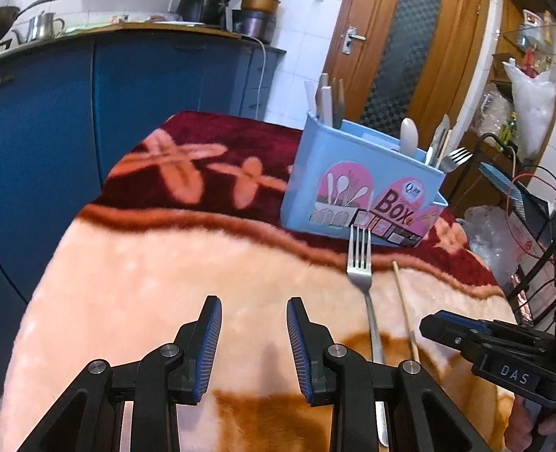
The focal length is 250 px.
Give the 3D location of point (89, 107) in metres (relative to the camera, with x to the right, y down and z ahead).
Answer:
(-0.441, -0.296, 0.415)

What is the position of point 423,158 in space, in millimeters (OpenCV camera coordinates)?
(186, -87, 268)

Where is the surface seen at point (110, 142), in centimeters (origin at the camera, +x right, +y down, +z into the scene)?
(-45.0, -23.7, 53.7)

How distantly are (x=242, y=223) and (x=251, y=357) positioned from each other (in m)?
0.120

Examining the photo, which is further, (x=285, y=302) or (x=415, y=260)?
(x=415, y=260)

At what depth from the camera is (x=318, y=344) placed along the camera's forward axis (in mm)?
82

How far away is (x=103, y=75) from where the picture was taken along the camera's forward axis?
0.402m

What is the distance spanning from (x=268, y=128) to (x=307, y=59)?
118.5cm

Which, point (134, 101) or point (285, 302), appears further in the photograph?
point (134, 101)

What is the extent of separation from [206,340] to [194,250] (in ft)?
0.375

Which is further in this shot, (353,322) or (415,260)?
(415,260)

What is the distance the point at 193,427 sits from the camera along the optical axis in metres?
0.095

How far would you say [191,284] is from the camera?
6.46 inches

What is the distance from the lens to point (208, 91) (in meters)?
0.857

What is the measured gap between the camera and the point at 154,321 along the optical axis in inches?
5.31

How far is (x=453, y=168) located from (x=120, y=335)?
0.371 meters

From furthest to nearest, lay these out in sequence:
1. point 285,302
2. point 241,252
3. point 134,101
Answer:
point 134,101 > point 241,252 > point 285,302

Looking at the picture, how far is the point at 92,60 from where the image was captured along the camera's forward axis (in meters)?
0.352

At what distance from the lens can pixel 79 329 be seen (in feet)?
0.364

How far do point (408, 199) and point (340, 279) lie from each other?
0.361ft

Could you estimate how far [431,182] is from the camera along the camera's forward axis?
0.709 ft

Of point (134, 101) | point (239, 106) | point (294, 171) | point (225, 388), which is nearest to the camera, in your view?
point (225, 388)

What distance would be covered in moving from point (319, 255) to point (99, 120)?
614 millimetres
